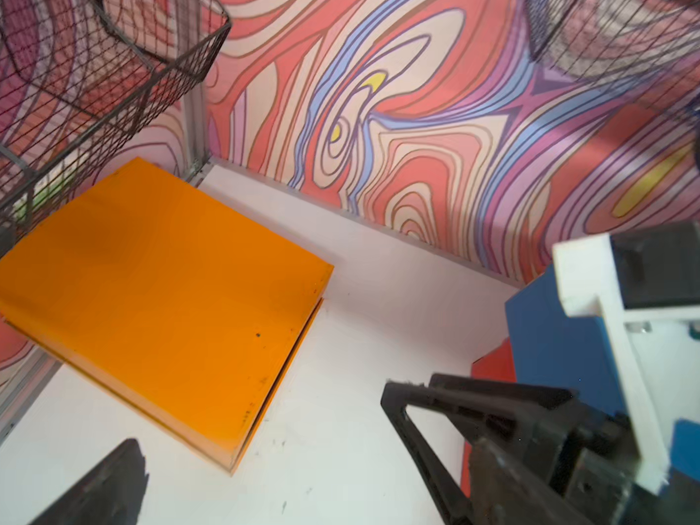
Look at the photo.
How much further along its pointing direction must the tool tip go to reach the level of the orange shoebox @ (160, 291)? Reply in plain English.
10.6 in along the approach axis.
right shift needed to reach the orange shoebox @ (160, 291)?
No
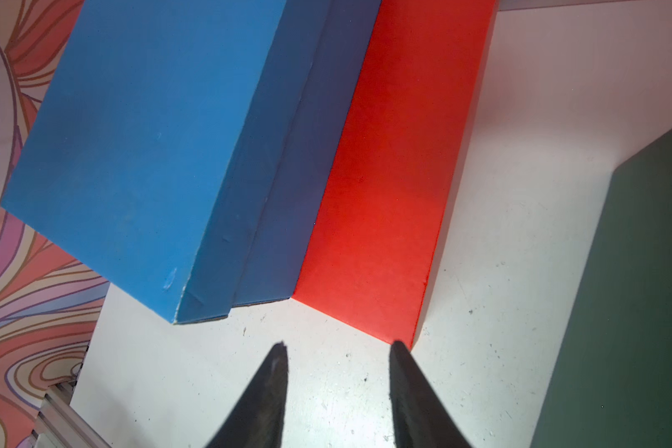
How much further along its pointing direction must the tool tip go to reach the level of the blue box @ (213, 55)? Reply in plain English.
5.7 in along the approach axis.
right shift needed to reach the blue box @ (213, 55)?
No
